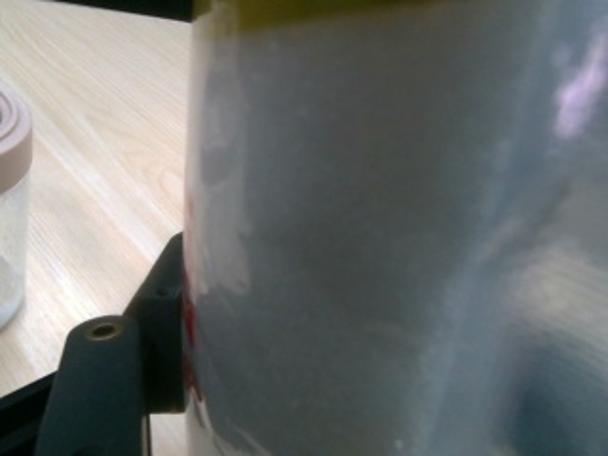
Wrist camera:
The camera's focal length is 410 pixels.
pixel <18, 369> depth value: 16.1 centimetres
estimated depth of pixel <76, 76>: 38.4 centimetres
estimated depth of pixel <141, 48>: 50.7 centimetres
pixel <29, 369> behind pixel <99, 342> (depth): 10.1 centimetres
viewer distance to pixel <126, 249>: 23.8 centimetres
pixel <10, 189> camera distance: 13.3 centimetres
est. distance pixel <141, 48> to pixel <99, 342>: 53.9 centimetres
